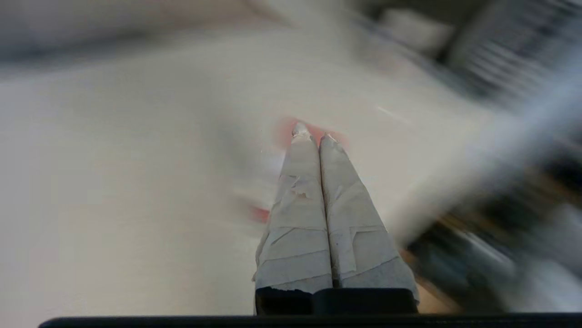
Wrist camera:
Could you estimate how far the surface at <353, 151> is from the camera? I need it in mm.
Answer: It's 553 millimetres away.
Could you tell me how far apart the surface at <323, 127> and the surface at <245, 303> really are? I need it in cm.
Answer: I'd say 33.8 centimetres.
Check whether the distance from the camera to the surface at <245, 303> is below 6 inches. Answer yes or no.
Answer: no
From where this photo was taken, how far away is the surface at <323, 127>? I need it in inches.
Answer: 22.2 inches.
